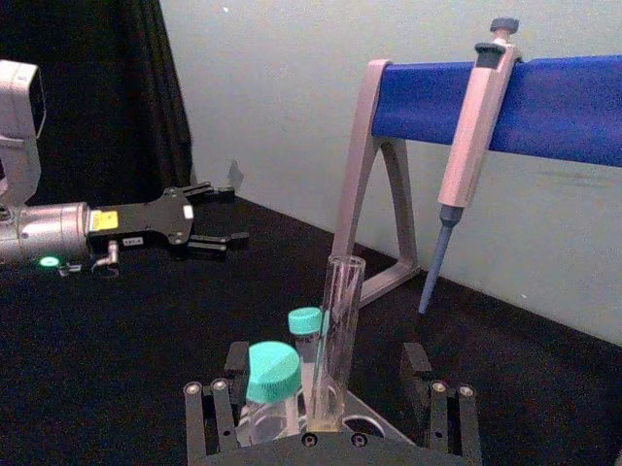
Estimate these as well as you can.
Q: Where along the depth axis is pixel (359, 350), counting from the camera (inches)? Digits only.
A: 15
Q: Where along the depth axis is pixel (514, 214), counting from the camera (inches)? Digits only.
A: 17
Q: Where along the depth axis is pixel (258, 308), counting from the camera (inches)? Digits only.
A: 18
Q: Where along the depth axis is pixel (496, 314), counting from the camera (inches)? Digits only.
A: 17
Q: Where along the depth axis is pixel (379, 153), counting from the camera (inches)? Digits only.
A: 22
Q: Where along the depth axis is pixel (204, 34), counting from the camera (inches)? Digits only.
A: 31
